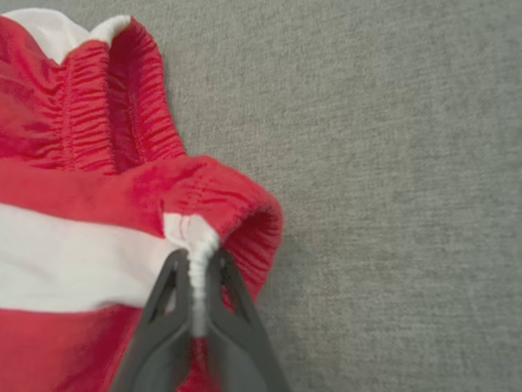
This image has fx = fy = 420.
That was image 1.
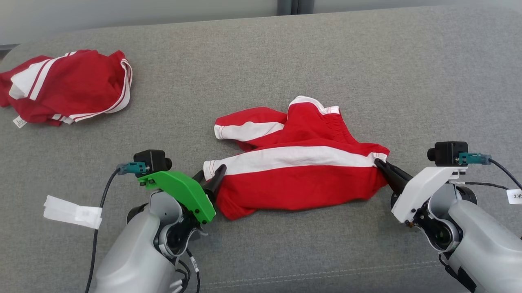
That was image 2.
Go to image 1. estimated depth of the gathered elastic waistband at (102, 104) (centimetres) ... 14
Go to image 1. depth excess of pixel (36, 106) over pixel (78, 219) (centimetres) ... 3
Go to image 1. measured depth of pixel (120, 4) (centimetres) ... 22
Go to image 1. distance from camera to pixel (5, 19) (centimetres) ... 16
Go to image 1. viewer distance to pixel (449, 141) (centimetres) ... 13
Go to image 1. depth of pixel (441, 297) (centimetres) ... 11
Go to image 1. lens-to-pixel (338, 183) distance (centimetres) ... 13
